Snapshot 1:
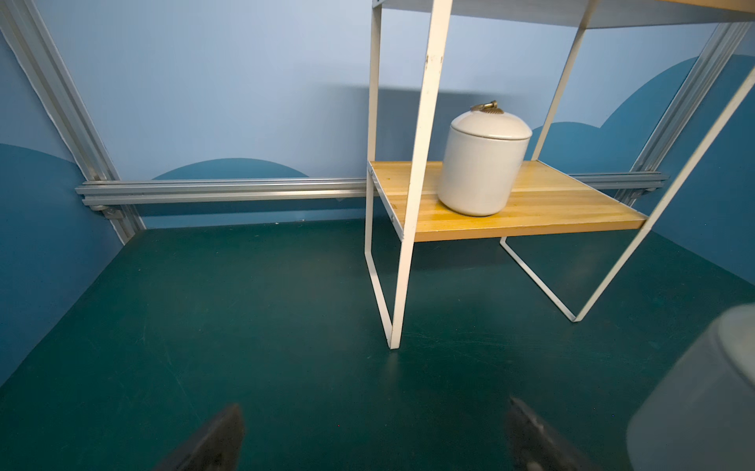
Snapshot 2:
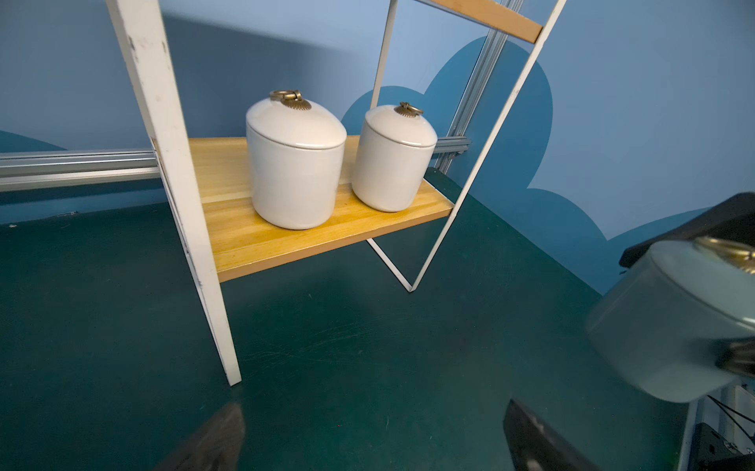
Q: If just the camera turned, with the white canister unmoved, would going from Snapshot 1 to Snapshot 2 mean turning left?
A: no
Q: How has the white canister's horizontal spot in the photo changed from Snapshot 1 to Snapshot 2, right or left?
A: left
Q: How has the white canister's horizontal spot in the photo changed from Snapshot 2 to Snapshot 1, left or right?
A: right
